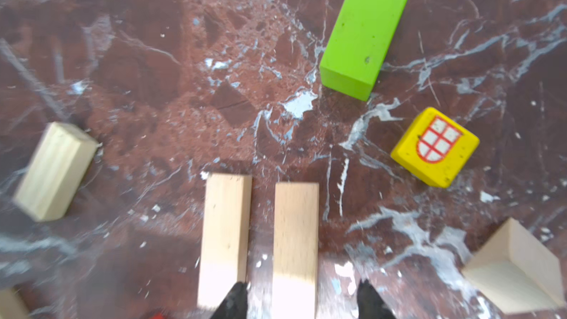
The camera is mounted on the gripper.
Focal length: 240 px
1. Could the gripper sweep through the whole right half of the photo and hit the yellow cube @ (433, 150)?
yes
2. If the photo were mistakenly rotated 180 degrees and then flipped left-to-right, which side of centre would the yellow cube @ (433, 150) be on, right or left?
right
